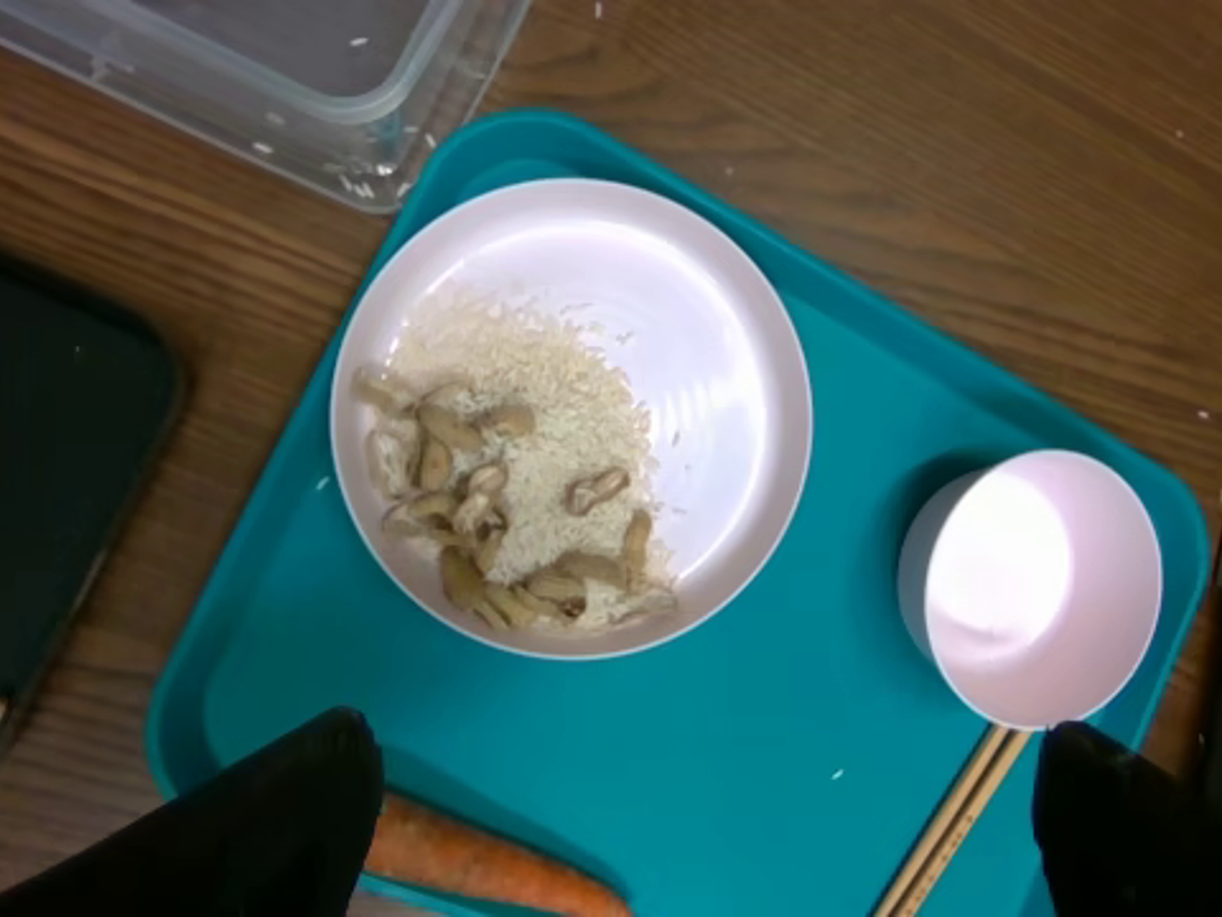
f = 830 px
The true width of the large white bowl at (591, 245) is 19 centimetres.
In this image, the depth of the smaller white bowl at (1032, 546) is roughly 40 centimetres.
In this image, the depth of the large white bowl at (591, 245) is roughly 33 centimetres.
